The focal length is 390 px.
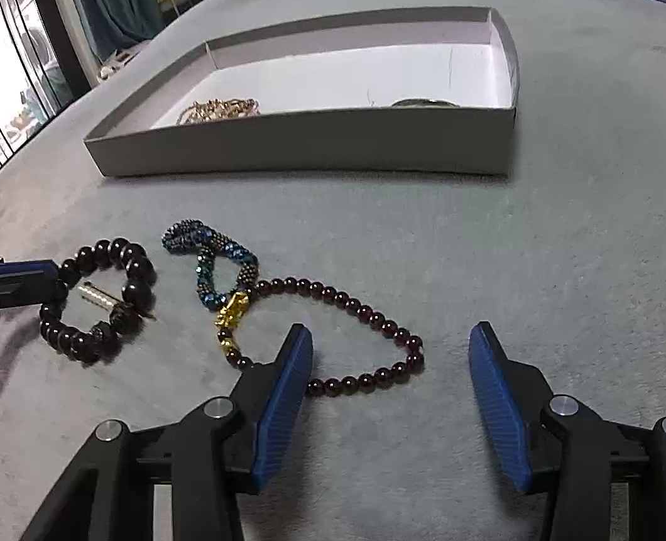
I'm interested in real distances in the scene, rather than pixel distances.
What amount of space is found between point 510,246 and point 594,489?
0.11 m

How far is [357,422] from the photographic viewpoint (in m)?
0.11

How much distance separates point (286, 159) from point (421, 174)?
7.2cm

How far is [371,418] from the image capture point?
11.4 cm

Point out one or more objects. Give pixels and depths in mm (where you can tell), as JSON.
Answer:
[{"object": "gold charm", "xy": [232, 315], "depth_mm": 149}, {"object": "blue beaded bracelet", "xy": [213, 254]}, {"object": "pearl bar clip", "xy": [100, 296], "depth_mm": 171}, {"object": "grey box", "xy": [304, 141], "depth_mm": 185}, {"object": "dark red bead strand", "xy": [367, 330]}]

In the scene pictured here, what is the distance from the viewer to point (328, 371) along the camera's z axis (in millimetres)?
128

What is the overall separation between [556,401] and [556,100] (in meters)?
0.22

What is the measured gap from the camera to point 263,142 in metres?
0.19

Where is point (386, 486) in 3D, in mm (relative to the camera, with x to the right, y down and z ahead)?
(13, 63, 99)

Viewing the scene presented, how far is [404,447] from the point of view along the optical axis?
10.6 cm

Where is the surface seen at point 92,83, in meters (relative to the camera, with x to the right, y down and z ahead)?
(-1.340, -0.946, 1.601)

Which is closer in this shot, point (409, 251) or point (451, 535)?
point (451, 535)

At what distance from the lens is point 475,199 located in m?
0.16

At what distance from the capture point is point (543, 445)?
0.06 meters

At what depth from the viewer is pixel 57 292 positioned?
0.18m

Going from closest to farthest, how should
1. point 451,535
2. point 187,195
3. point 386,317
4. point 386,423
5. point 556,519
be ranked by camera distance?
point 556,519, point 451,535, point 386,423, point 386,317, point 187,195

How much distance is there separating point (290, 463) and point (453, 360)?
62mm

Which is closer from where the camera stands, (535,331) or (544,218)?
(535,331)
